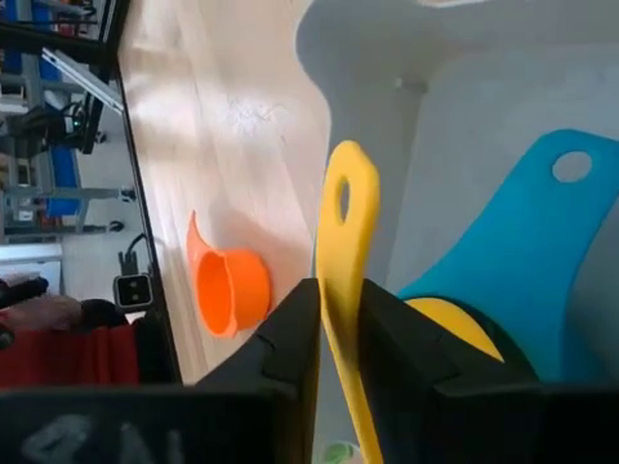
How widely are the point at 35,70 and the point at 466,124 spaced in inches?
180.09

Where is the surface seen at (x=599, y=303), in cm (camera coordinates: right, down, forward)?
(10.8, 2.7, 15.9)

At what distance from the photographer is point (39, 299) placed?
70.7cm

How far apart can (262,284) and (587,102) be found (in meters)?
0.243

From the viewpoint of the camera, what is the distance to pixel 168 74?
20.15 inches

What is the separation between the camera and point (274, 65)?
1.068 feet

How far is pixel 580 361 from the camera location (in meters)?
0.159

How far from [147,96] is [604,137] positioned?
1.855 feet

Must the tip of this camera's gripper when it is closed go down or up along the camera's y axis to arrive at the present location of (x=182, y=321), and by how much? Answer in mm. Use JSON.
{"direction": "down", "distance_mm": 91}

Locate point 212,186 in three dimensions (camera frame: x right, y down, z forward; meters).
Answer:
(-0.100, -0.047, 0.424)

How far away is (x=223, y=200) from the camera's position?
404 millimetres

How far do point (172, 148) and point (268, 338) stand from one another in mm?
483

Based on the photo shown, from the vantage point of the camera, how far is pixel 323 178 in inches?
11.20

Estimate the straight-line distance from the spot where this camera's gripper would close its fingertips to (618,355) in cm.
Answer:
11.8

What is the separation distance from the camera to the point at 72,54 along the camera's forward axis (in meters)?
0.678

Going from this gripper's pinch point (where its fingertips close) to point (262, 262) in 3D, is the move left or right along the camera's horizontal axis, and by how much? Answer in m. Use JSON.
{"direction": "left", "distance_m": 0.047}

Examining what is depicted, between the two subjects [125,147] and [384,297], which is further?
[125,147]

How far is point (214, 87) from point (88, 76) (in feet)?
1.327

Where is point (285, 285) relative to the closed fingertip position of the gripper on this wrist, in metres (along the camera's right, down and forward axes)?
(-0.026, 0.023, 0.217)

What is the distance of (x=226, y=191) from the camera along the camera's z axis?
398mm

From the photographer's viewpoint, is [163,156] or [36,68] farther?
[36,68]

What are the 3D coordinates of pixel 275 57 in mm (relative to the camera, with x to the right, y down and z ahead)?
(-27, -135, 323)

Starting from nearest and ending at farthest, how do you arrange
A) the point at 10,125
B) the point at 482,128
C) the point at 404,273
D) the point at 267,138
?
the point at 482,128 → the point at 404,273 → the point at 267,138 → the point at 10,125

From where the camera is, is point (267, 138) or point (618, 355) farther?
point (267, 138)

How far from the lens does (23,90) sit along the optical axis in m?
3.693

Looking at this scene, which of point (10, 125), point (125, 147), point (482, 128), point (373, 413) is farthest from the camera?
point (10, 125)

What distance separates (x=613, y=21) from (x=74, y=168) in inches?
154.11
